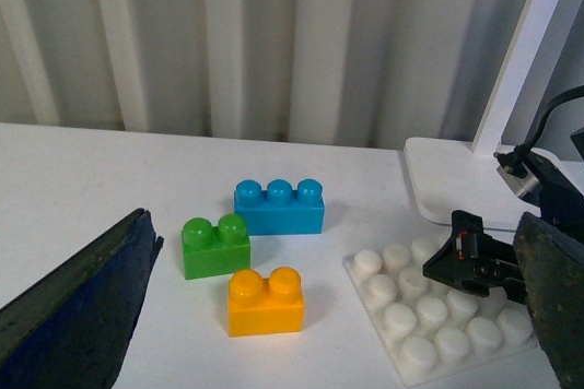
**Question:** Determine if the end effector, advanced 40 cm along its pointing direction, would still be short of the blue brick at (279, 209).
**Answer:** no

**Question:** I need to line up with the yellow block. How far sideways? [centimetres] Use a full sentence.
**Answer:** Taken left-right from the claw, the yellow block is located 2.9 cm to the left.

**Question:** How far is it from the fingertips to the green brick at (215, 251)? [centimetres] Use a full sentence.
**Answer:** The separation between the fingertips and the green brick at (215, 251) measures 33.3 cm.

**Question:** by how far is the yellow block above or below the gripper axis in the wrist cam image
[centimetres] Use a full sentence.
**Answer:** In the eye-in-hand camera, the up/down gap between the gripper's aim and the yellow block is 23.3 cm down.

**Question:** Before grasping the blue brick at (279, 209), does the gripper need to go left?
**Answer:** yes

**Question:** tcp to the yellow block along the approach axis, how far
[centimetres] Use a full sentence.
**Answer:** Moving straight along its axis, the tool tip reaches the level of the yellow block after 16.9 cm.

